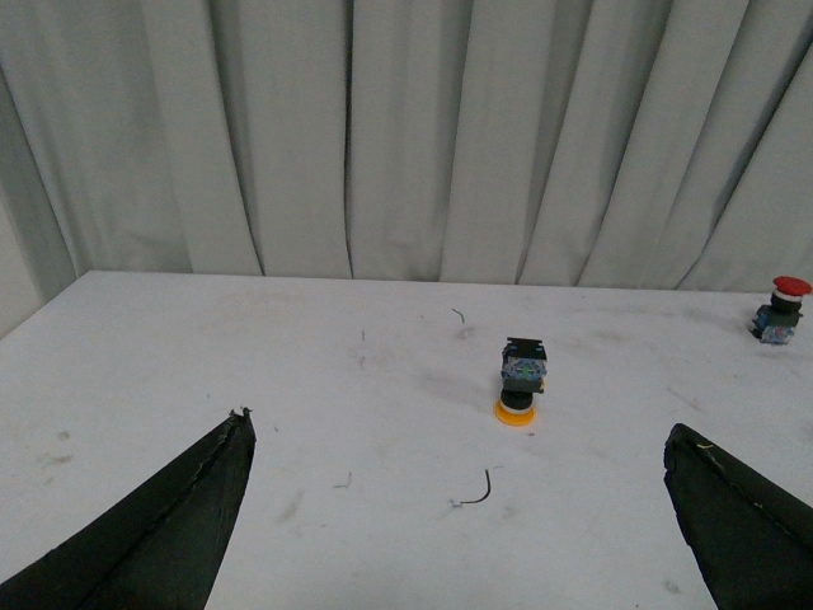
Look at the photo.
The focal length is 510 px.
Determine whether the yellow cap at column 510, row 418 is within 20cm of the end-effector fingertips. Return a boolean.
False
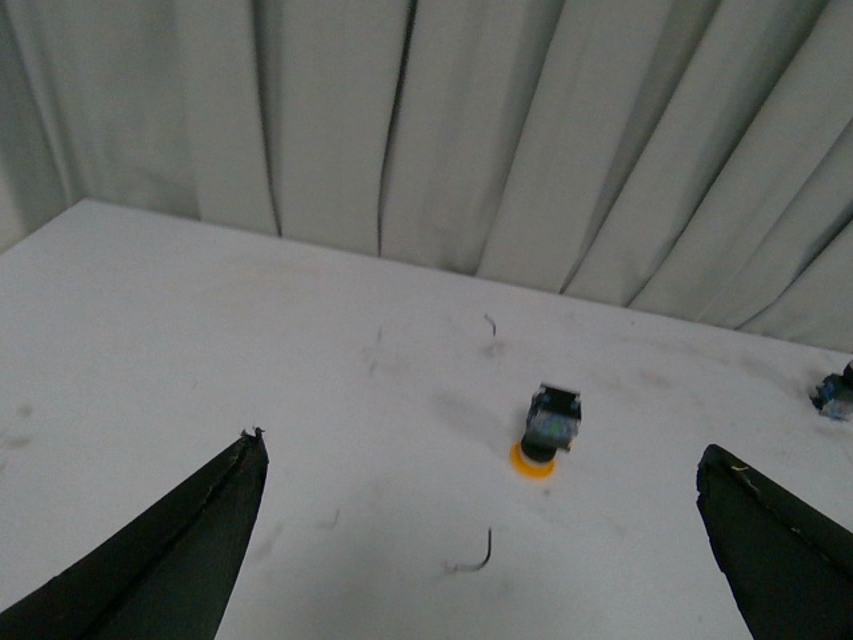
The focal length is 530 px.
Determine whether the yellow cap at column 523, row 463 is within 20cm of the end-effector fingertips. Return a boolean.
False
